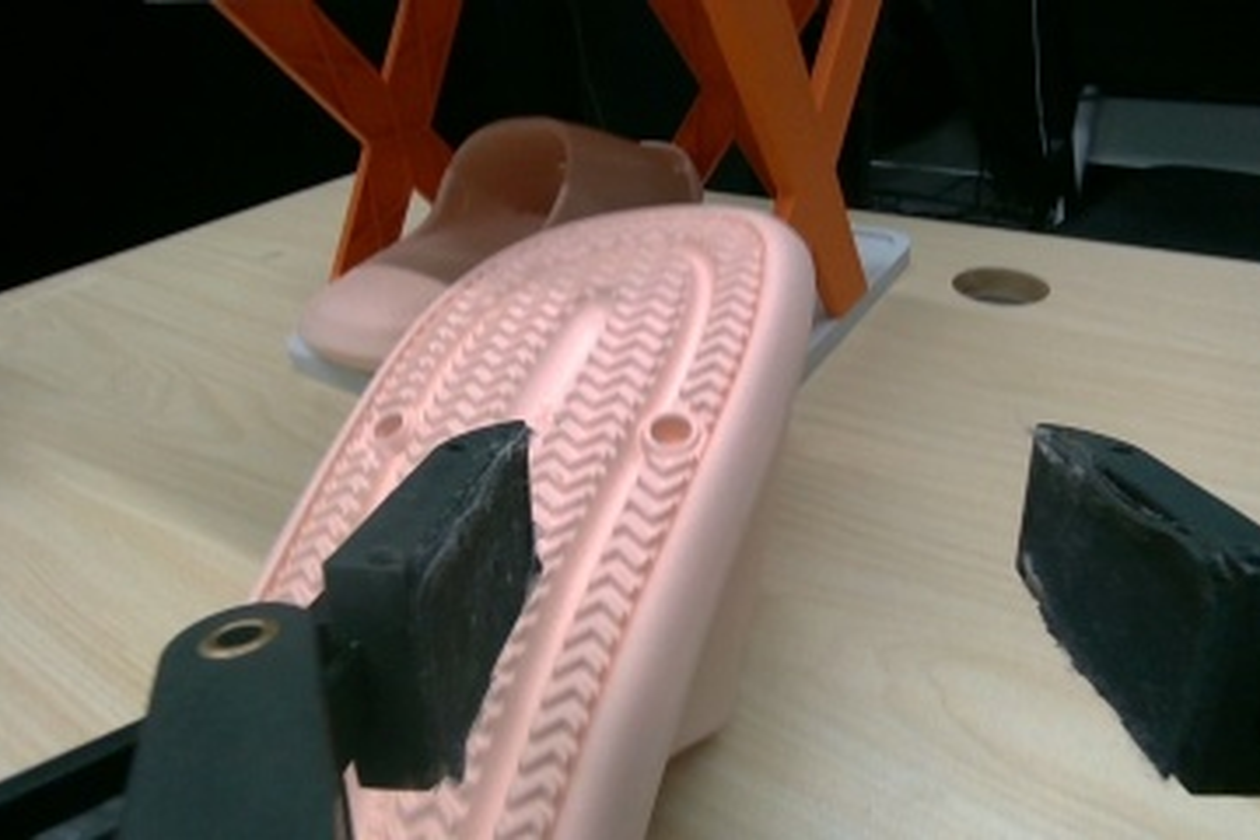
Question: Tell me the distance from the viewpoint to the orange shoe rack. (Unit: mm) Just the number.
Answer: 243

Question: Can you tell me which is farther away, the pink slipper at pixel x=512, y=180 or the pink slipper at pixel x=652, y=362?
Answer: pink slipper at pixel x=512, y=180

